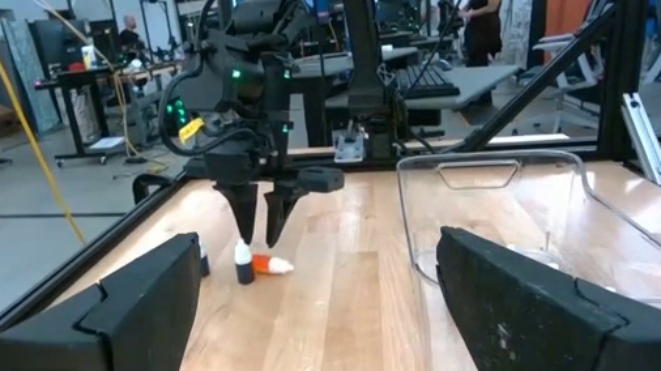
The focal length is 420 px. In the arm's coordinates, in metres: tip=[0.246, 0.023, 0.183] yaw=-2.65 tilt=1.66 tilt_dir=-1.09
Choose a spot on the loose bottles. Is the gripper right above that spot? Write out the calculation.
Loose bottles: at (259, 263)
Going straight down, the gripper lands: below the image
Gap right in the image ~ -0.049 m
Gap up in the image ~ 0.326 m
Image right, in the arm's axes = (cos(yaw), sin(yaw)) = (cos(-2.65), sin(-2.65)) = (-0.882, -0.472)
Image up, in the arm's axes = (-sin(yaw), cos(yaw)) = (0.472, -0.882)
Move = gap right * image right + gap up * image up = -0.049 * (-0.882, -0.472) + 0.326 * (0.472, -0.882) = (0.197, -0.264) m
New position = tip + move = (0.246, 0.023) + (0.197, -0.264) = (0.443, -0.241) m
Length of the move = sqrt(0.197**2 + (-0.264)**2) = 0.329 m
Lined up (within 0.02 m)? 0.329 >= 0.02, so no
